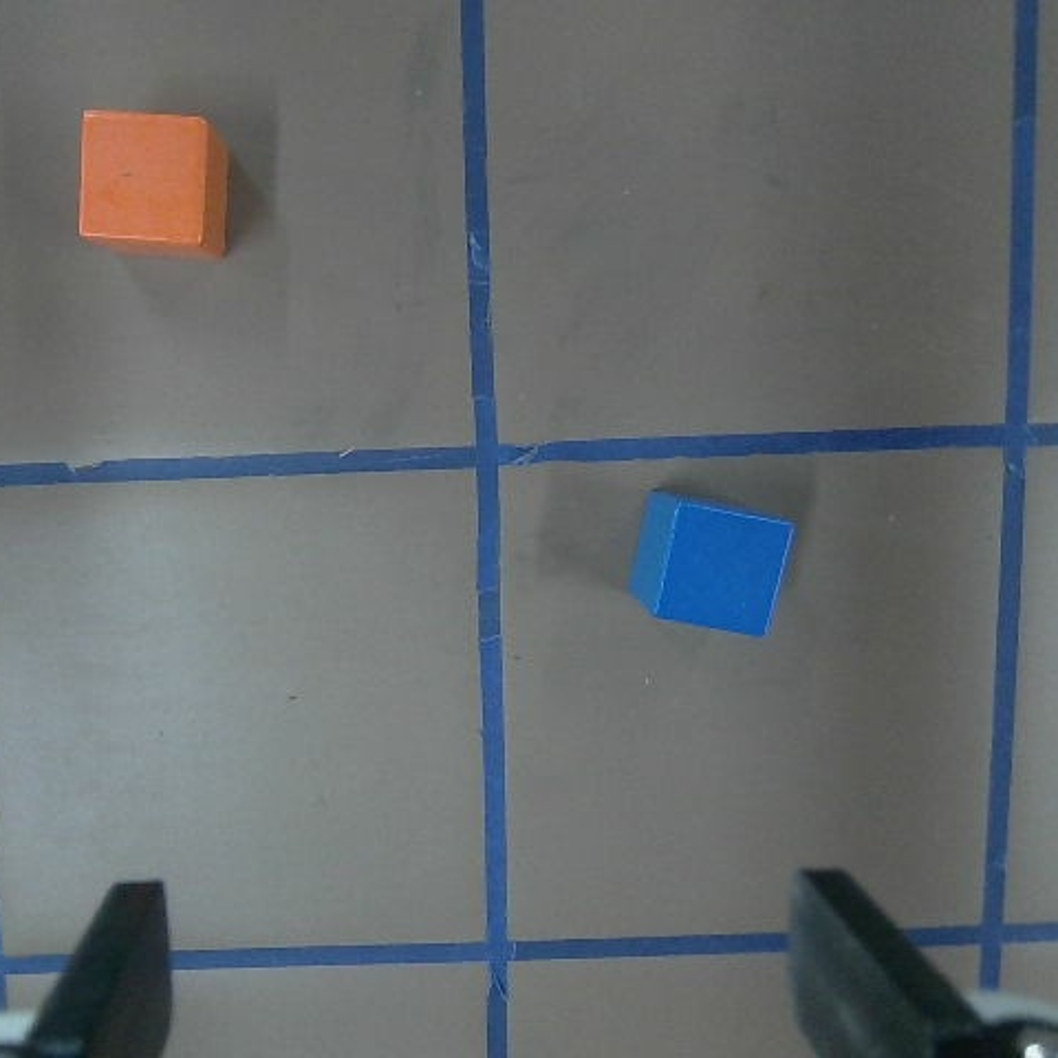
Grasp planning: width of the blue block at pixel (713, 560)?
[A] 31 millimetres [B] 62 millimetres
[B]
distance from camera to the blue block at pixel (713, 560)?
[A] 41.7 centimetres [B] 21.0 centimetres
[A]
